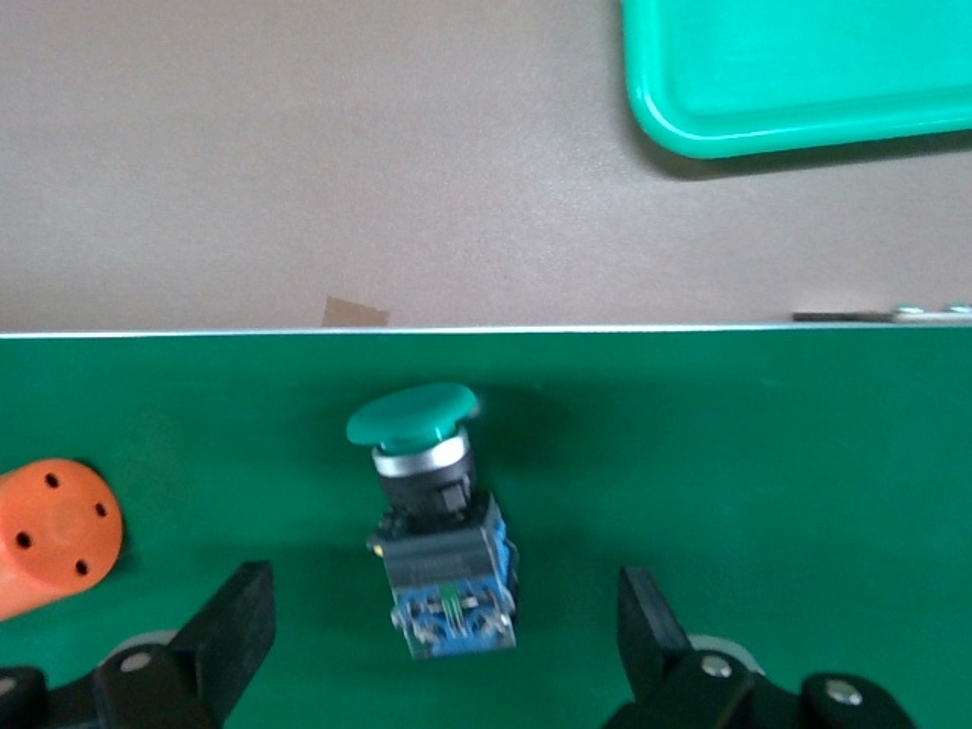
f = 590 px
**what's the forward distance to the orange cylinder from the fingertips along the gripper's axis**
0.029 m from the fingertips.

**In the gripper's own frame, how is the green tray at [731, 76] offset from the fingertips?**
Using the gripper's own axes, the move from the fingertips to the green tray at [731, 76] is 0.109 m right, 0.167 m up and 0.089 m forward.

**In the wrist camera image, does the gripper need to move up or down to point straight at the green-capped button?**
Up in the wrist-cam view.

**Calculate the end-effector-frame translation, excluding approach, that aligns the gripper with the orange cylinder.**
Move the gripper 0.130 m left and 0.011 m up.

